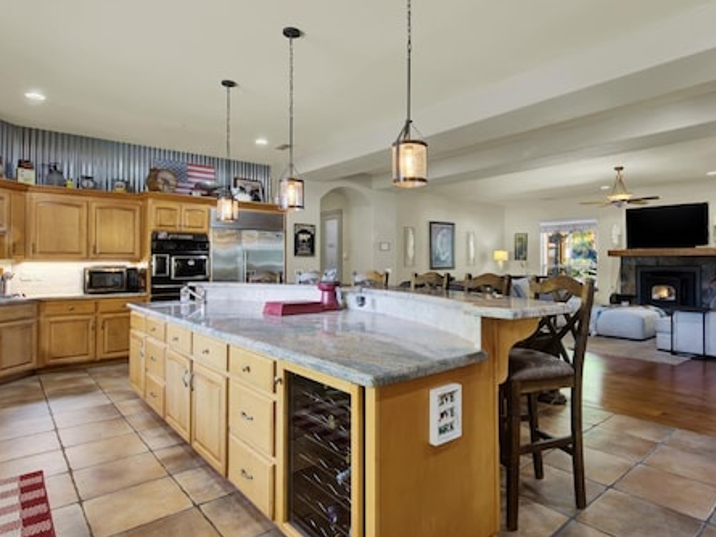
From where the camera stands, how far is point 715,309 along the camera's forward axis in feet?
17.8

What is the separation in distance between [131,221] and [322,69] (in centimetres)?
327

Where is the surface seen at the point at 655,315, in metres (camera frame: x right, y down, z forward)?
(4.75, 0.75, 6.91)

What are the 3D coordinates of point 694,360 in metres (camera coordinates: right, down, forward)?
(4.08, 1.12, 5.22)

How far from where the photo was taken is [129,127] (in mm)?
5249

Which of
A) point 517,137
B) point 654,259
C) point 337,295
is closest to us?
point 337,295

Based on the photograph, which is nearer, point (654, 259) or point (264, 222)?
point (264, 222)

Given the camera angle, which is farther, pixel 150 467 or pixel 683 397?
pixel 683 397

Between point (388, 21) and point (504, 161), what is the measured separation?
360cm

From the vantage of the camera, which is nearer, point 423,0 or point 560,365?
point 560,365

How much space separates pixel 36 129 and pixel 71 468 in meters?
4.29

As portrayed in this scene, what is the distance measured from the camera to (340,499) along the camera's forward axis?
172 cm

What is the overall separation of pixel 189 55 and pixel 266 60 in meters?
0.56

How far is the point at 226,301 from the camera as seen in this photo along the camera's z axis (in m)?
4.05

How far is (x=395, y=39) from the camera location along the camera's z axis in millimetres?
3134

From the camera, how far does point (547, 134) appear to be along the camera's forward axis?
5255 millimetres

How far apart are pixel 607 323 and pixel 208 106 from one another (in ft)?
21.1

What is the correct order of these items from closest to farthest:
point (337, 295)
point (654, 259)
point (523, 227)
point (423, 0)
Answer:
point (423, 0) → point (337, 295) → point (654, 259) → point (523, 227)

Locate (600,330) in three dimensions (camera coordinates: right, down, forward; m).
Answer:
(3.92, 1.00, 7.04)

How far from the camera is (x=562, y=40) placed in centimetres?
303

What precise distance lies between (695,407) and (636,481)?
1722mm

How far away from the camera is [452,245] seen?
10.2 metres

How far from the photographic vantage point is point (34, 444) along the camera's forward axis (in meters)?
3.15
